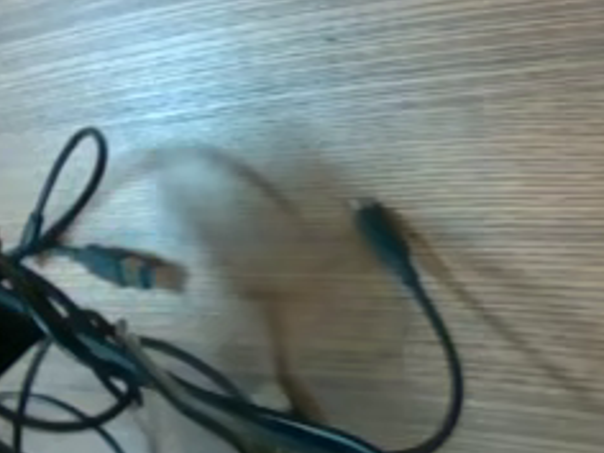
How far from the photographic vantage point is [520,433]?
284mm

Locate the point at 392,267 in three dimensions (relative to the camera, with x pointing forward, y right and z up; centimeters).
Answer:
(30.6, 3.4, -1.5)

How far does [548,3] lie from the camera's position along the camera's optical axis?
283mm

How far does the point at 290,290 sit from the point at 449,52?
107 mm

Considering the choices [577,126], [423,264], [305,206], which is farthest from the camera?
[305,206]

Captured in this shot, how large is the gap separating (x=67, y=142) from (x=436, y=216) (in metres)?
0.175

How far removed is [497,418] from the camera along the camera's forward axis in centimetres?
28.7

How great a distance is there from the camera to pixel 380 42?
1.016ft

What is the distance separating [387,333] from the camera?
1.006 ft

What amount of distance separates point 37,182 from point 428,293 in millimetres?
193

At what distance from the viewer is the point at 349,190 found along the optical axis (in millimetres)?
315

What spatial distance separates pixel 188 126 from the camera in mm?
348

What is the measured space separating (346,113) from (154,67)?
9.2cm

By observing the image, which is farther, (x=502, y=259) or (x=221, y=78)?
(x=221, y=78)

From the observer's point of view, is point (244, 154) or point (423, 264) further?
point (244, 154)

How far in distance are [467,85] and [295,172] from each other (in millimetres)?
73

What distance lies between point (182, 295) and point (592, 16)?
0.190 metres

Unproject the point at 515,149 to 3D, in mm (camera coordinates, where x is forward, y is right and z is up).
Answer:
(287, 74, 26)

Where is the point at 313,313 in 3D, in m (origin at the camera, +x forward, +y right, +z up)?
(0.321, 0.005, -0.034)

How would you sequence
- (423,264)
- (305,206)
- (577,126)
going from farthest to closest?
(305,206)
(423,264)
(577,126)

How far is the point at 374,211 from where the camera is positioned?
0.309m

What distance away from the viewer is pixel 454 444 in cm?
29.4

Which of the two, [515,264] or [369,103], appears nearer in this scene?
[515,264]
